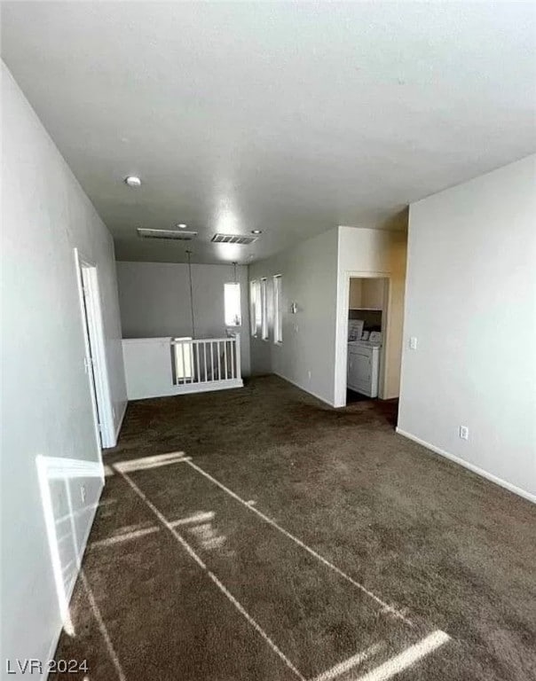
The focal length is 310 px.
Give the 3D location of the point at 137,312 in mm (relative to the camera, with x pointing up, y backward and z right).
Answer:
(665, -7375, -3115)

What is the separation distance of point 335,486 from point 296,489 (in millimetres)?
340

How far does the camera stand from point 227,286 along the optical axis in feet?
26.9

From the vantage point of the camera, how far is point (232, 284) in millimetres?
8180

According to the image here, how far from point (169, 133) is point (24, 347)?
1.49 meters

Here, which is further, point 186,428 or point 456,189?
point 186,428

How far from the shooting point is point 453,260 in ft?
9.50

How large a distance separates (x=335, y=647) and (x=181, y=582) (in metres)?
0.86

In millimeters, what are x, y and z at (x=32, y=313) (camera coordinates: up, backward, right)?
(128, -1462, -1111)

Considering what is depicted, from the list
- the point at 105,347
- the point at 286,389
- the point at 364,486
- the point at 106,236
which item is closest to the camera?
the point at 364,486

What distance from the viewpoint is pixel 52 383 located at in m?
1.68

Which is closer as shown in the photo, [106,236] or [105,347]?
[105,347]

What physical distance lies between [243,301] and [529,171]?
21.4 ft

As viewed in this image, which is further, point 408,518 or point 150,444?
point 150,444

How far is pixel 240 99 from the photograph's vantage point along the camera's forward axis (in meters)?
1.60

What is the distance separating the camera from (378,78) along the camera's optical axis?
1455 millimetres

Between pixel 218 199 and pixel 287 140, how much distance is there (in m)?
1.25

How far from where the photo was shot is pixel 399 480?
272cm

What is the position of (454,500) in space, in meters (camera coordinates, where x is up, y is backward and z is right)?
(-1.25, -2.43, 1.46)

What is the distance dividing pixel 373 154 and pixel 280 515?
268 centimetres

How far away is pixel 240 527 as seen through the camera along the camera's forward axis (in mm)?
2158

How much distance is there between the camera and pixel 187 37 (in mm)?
1219

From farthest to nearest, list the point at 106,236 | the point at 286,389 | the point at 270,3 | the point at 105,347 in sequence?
the point at 286,389
the point at 106,236
the point at 105,347
the point at 270,3
